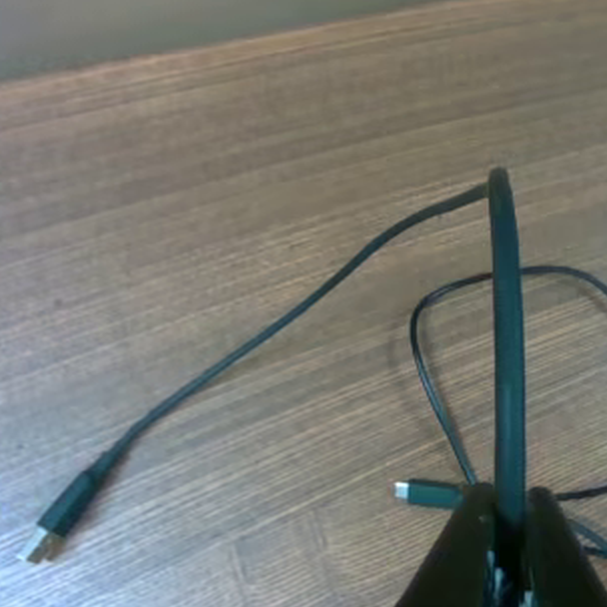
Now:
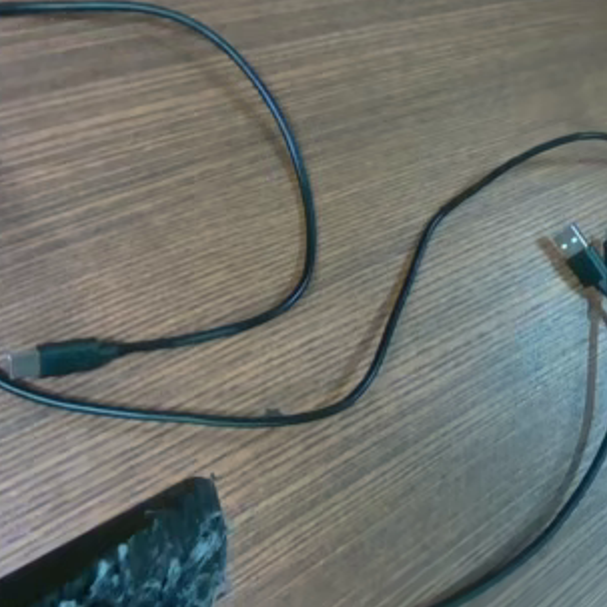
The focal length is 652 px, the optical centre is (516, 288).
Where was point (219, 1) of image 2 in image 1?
[601, 250]
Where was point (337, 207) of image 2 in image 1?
out of view
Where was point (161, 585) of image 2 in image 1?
on the gripper
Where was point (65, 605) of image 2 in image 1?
on the gripper
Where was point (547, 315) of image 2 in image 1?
out of view
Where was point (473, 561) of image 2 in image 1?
out of view
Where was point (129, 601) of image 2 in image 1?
on the gripper
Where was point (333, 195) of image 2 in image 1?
out of view
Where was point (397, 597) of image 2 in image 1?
out of view
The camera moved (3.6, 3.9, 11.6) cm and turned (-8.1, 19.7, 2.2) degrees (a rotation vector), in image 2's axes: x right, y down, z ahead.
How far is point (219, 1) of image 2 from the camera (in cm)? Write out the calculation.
In image 1: (601, 250)
Lens distortion: small
With the camera's turn undone = (601, 250) rotated by (8.1, -19.7, -2.2) degrees = (370, 155)
Disparity in y = 155 − 1 = 154 px
Pixels from centre = 155 − 288 = -133 px
Depth = (focal length × move down − pixels from centre × move ahead) ÷ disparity = (652 × 3.9 − (-133) × 11.6) ÷ 154 = (2542.8 − (-1542.8)) ÷ 154 = 4085.6 ÷ 154 = 26.5 cm
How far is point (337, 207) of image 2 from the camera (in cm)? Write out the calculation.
In image 1: out of view, so can't triangulate
Depth ≈ 25.8 cm
